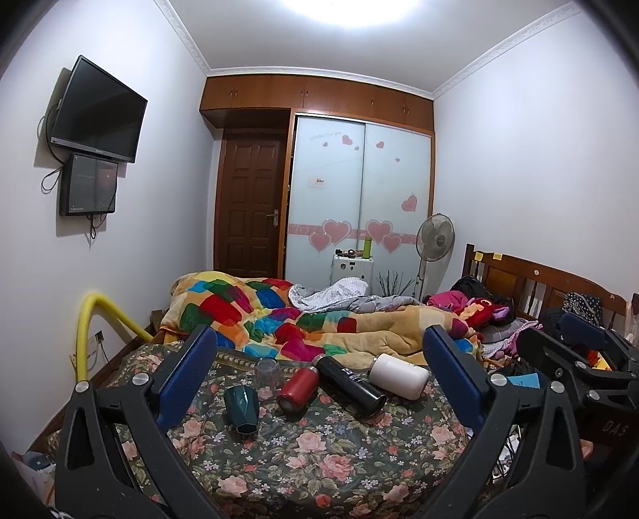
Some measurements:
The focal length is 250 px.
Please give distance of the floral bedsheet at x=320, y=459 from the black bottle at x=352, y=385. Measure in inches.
Somewhere around 7.1 in.
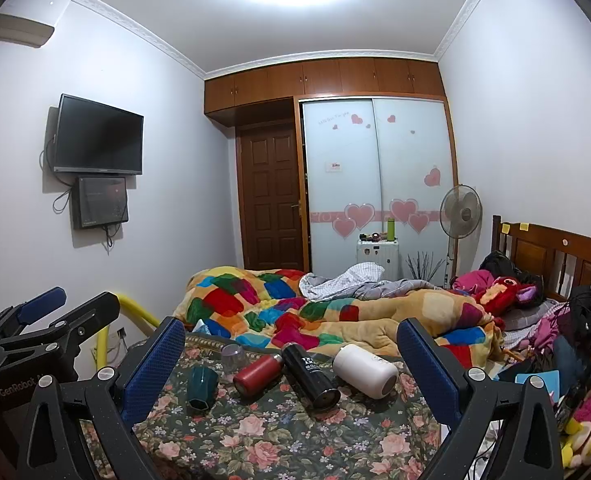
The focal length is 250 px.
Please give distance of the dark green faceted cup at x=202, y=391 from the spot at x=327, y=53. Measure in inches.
Somewhere around 109.5 in.
